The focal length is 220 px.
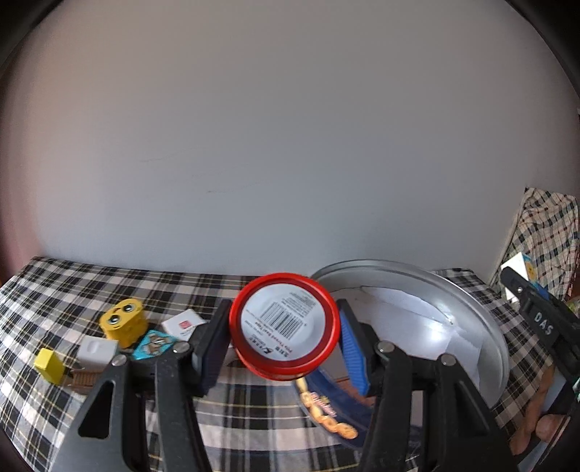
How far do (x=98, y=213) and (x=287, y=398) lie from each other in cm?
42.3

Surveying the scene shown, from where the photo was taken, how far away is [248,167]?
0.313 meters

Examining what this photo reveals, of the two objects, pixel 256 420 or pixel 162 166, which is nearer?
pixel 256 420

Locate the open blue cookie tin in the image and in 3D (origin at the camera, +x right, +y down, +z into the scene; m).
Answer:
(468, 319), at (0.279, 0.108, 0.238)

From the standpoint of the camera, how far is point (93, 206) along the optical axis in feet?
0.976

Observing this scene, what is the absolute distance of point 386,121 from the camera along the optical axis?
0.294m

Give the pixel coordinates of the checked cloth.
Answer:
(72, 283)

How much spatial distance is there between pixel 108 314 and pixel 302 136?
354mm

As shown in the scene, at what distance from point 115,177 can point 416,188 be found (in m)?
0.532

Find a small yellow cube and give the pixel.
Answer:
(48,365)

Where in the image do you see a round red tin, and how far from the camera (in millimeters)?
[285, 325], 100 millimeters

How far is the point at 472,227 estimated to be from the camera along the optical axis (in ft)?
1.245

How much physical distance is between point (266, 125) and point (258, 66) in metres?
0.098

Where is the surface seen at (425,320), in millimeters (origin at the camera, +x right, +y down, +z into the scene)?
(221, 113, 284)

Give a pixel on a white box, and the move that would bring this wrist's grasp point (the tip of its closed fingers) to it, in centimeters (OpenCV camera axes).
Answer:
(183, 322), offset (-11.1, 4.9, 9.1)

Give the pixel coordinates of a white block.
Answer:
(97, 351)

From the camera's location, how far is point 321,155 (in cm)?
31.4

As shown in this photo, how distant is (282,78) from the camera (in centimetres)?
26.0

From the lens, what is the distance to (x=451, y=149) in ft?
1.005

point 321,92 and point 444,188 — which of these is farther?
point 444,188

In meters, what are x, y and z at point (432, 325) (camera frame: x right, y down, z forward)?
(0.229, 0.119, 0.274)

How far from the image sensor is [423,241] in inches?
15.35

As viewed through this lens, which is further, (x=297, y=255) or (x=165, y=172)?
(x=297, y=255)
